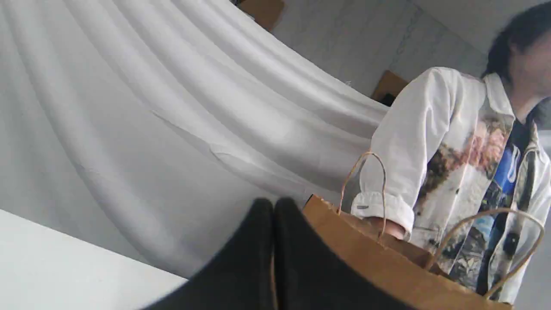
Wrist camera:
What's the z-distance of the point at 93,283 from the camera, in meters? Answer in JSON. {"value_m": 0.56}
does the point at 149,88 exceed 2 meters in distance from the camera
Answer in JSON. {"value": false}
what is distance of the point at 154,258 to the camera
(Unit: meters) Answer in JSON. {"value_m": 1.12}
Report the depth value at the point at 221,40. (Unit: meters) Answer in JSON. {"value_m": 1.07}
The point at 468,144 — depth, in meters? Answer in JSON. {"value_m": 0.83}
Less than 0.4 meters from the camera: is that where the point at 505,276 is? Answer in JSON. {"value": false}
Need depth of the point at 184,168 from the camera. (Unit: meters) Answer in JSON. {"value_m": 1.09}
